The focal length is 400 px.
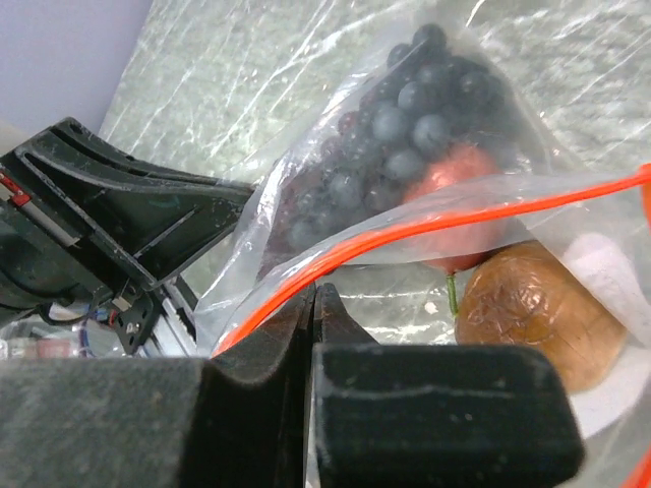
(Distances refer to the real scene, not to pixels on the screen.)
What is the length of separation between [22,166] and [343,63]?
0.23 metres

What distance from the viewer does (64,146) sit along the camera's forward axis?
0.20 metres

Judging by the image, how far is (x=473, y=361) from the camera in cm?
3.4

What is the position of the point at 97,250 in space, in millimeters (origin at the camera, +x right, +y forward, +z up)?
(-127, 214, -5)

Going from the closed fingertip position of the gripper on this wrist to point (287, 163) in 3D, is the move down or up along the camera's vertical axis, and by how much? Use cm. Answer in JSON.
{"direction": "up", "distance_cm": 6.0}

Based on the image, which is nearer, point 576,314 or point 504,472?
point 504,472

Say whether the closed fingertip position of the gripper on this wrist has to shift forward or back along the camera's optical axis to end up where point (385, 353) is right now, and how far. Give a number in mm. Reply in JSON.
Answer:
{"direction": "back", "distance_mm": 115}

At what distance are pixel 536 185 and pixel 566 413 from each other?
17.1 cm

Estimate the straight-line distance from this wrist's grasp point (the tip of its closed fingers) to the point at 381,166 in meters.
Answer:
0.08

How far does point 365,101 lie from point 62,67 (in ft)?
1.88

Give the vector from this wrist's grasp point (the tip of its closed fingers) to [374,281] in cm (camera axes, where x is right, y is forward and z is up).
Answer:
(3.1, 11.6, -1.0)

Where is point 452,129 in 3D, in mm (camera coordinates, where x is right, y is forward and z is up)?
(57, 191, 54)

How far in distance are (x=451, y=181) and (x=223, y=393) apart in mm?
172

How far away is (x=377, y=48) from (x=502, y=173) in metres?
0.16

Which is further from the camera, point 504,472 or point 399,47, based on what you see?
point 399,47

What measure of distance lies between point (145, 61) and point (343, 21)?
35.3cm

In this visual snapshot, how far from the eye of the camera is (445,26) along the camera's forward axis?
26.7cm

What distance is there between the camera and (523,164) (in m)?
0.20

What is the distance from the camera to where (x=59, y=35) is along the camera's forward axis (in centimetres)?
55.0

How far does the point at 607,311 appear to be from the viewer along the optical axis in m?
0.17

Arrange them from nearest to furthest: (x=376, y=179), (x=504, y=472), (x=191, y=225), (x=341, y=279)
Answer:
(x=504, y=472) < (x=376, y=179) < (x=191, y=225) < (x=341, y=279)

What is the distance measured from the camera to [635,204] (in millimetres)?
185

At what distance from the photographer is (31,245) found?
0.652 feet

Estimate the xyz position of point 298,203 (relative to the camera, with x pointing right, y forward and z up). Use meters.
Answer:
(-0.019, 0.215, 0.020)

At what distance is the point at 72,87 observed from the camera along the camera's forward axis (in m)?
0.59

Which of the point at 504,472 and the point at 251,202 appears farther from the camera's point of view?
the point at 251,202

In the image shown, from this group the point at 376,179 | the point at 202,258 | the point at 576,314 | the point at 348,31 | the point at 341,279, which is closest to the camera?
the point at 576,314
